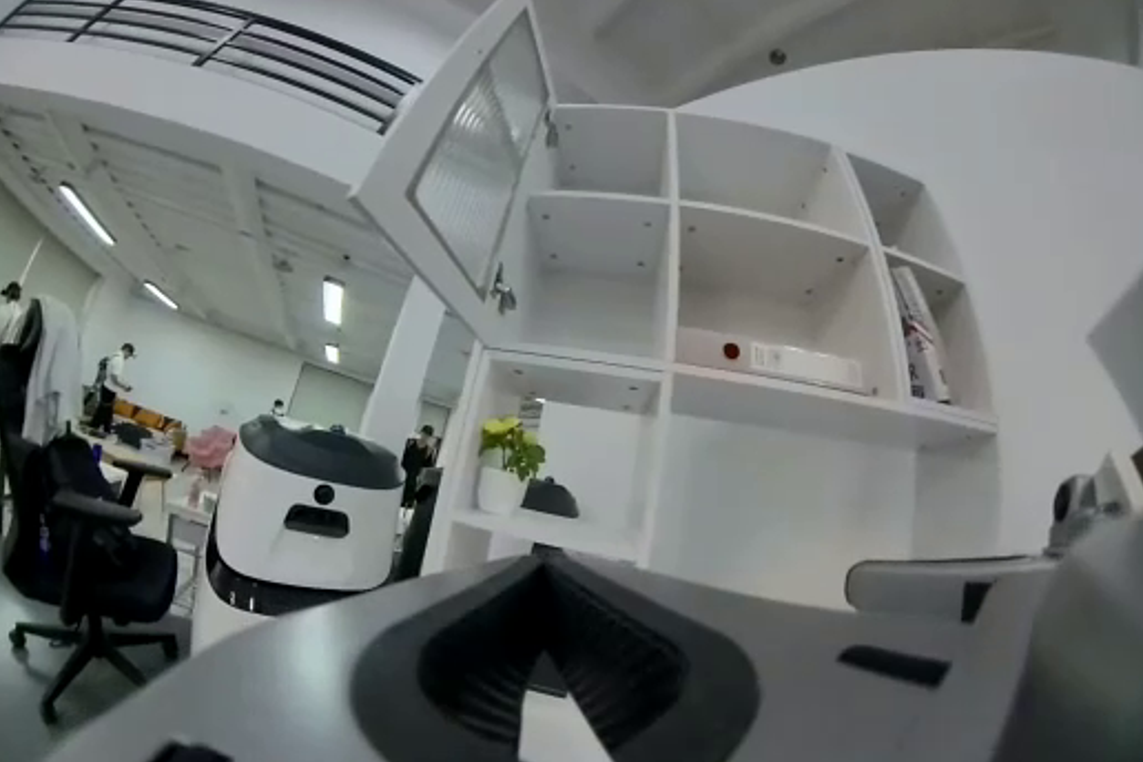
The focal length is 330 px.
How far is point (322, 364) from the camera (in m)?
5.04
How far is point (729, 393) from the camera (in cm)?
47.9
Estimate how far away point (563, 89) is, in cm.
287.5
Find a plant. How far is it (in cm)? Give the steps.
Position in the image: (523, 457)
Endpoints: (486, 421), (537, 473)
Size in the image = sqrt((537 - 486)^2 + (473 - 421)^2) = 73 px
Real size: about 11.4 cm
Depth = focal length * real size / size in the image = 330 * 11.4 / 73 = 51.5 cm
